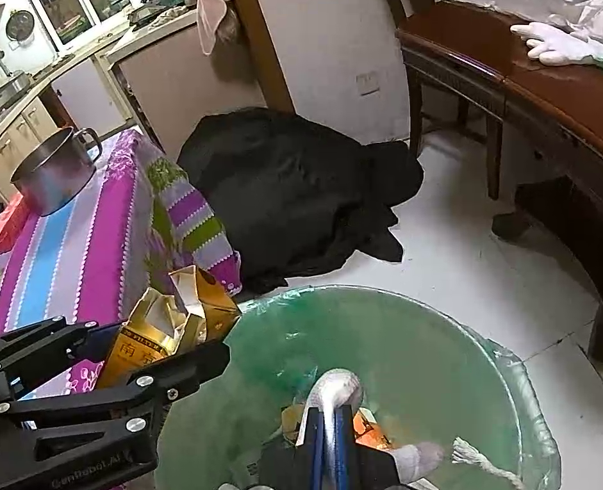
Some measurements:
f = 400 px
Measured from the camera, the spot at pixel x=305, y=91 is 146 centimeters away.
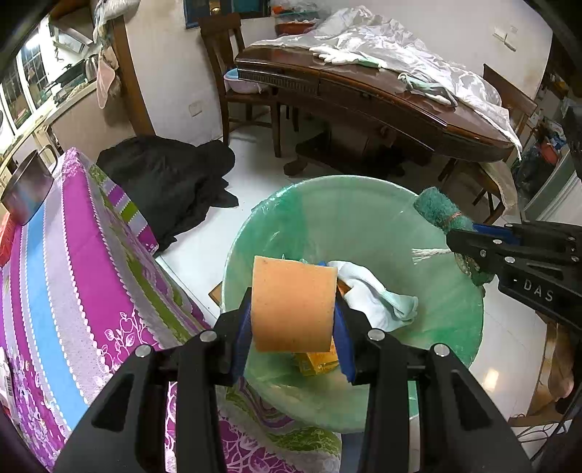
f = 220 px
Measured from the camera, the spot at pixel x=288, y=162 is 133 centimeters away.
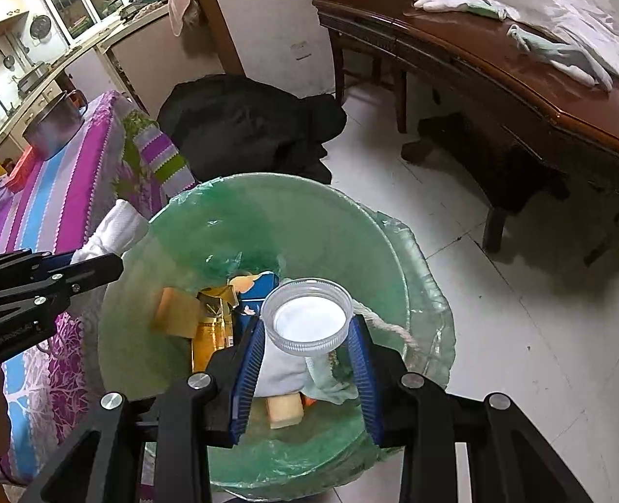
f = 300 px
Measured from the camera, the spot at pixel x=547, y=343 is 69 centimeters away.
